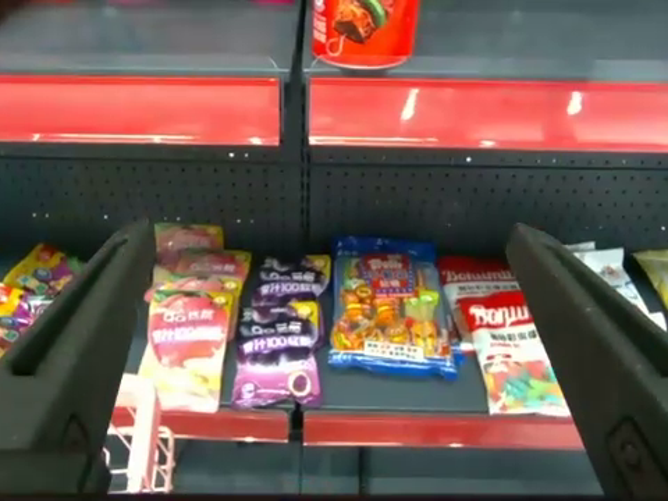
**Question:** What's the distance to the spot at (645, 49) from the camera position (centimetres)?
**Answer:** 31.9 centimetres.

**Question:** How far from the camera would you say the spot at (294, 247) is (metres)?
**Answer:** 0.724 metres.

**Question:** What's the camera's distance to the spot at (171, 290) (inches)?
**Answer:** 24.5 inches.

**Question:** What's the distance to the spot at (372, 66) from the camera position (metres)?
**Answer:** 0.268 metres.

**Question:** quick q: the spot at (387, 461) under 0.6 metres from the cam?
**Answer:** No.

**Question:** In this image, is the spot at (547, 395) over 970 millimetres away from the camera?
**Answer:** No.

